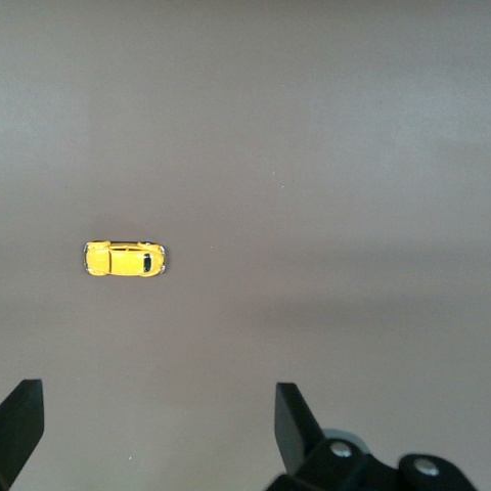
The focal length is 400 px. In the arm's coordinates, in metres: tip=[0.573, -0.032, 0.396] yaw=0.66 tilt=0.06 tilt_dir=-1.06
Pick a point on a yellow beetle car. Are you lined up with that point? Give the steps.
Yellow beetle car: pixel (105, 256)
Going straight down, the gripper lands at: (180, 241)
Gap right in the image ≈ -0.099 m
Gap up in the image ≈ -0.014 m
Image right, in the arm's axes = (cos(yaw), sin(yaw)) = (cos(0.66), sin(0.66)) = (0.790, 0.613)
Image up, in the arm's axes = (-sin(yaw), cos(yaw)) = (-0.613, 0.790)
Move = gap right × image right + gap up × image up = -0.099 × (0.790, 0.613) + (-0.014) × (-0.613, 0.790) = (-0.070, -0.072) m
New position = tip + move = (0.573, -0.032) + (-0.070, -0.072) = (0.503, -0.104) m
Length of the move = √((-0.070)² + (-0.072)²) = 0.100 m
Lined up (within 0.02 m)? 0.100 ≥ 0.02, so no
